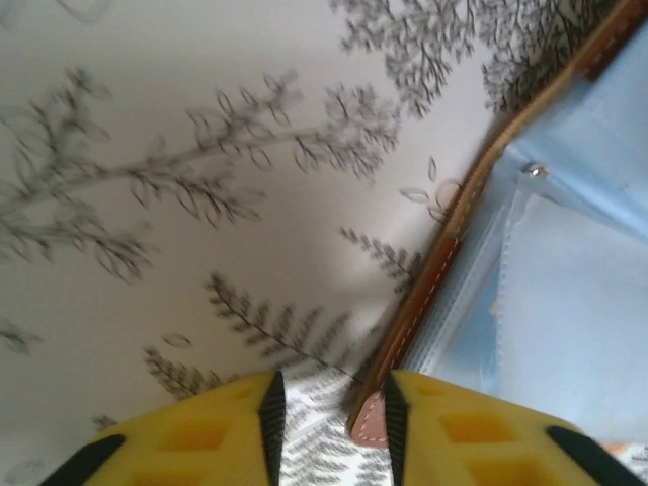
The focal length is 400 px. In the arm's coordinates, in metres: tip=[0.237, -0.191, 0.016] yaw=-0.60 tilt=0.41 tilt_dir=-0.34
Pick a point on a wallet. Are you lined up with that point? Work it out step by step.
Wallet: pixel (524, 308)
Spot straight below the gripper: (327, 375)
Error right in the image ≈ 0.056 m
Error up in the image ≈ 0.010 m
Image right, in the arm's axes = (cos(yaw), sin(yaw)) = (cos(-0.60), sin(-0.60)) = (0.825, -0.565)
Image up, in the arm's axes = (-sin(yaw), cos(yaw)) = (0.565, 0.825)
Move = error right × image right + error up × image up = 0.056 × (0.825, -0.565) + 0.010 × (0.565, 0.825) = (0.052, -0.023) m
Target = tip + move = (0.237, -0.191) + (0.052, -0.023) = (0.289, -0.214) m
Distance to move = √(0.052² + (-0.023)²) = 0.057 m
Lined up (within 0.02 m)? 0.057 ≥ 0.02, so no
